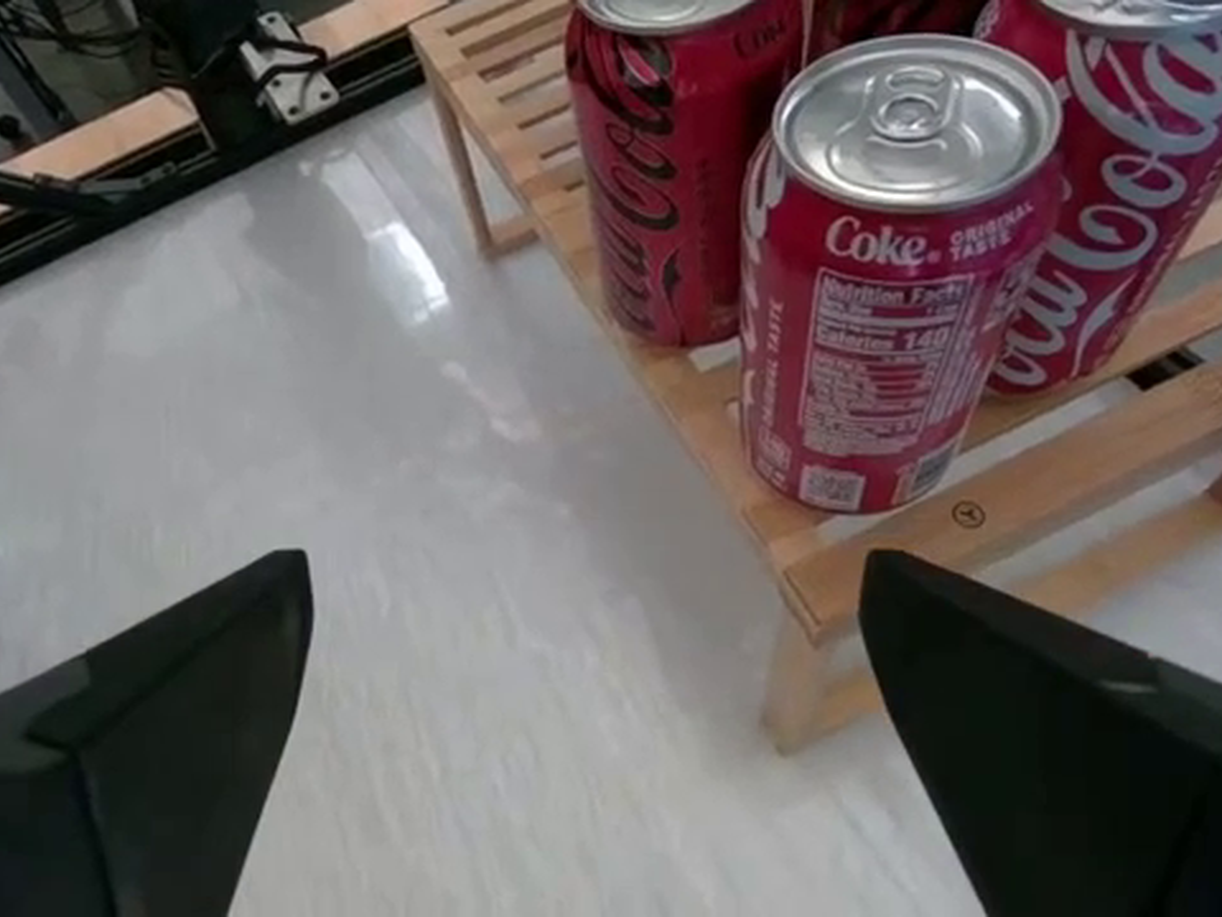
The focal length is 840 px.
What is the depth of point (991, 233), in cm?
16.0
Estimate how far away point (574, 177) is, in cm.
37.2
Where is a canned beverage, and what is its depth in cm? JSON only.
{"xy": [905, 166], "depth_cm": 16.3}
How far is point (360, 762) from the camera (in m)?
0.420
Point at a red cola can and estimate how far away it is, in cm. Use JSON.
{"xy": [1169, 72], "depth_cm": 17.2}
